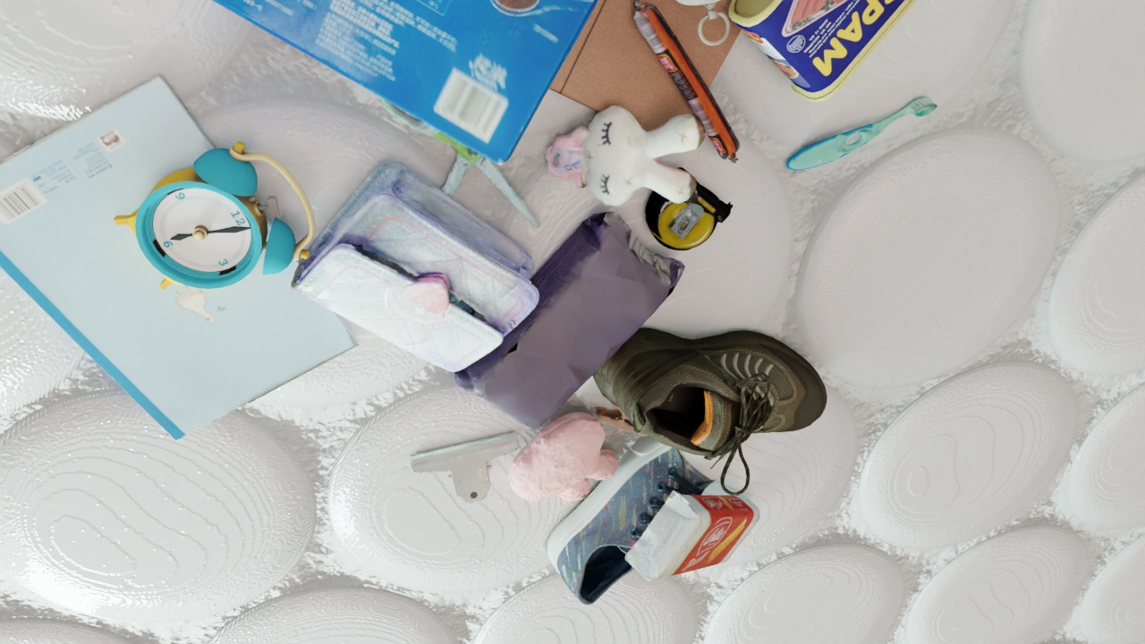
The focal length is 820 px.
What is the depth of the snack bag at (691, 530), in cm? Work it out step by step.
Endpoints: (723, 495), (653, 580)
Actual size ~ 10.6 cm
Apparent size = sqrt((723 - 653)**2 + (580 - 495)**2) = 110 px
Distance = focal length * actual size / apparent size = 820 * 10.6 / 110 = 79.0 cm
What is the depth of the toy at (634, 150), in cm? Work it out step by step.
Endpoints: (546, 159), (694, 178)
Actual size ~ 11.5 cm
Apparent size = sqrt((694 - 546)**2 + (178 - 159)**2) = 149 px
Distance = focal length * actual size / apparent size = 820 * 11.5 / 149 = 63.3 cm
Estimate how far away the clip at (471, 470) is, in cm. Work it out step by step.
Endpoints: (413, 470), (519, 445)
Actual size ~ 10.3 cm
Apparent size = sqrt((519 - 413)**2 + (470 - 445)**2) = 109 px
Distance = focal length * actual size / apparent size = 820 * 10.3 / 109 = 77.5 cm
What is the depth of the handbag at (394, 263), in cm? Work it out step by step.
Endpoints: (338, 211), (511, 331)
Actual size ~ 16.5 cm
Apparent size = sqrt((511 - 338)**2 + (331 - 211)**2) = 211 px
Distance = focal length * actual size / apparent size = 820 * 16.5 / 211 = 64.1 cm
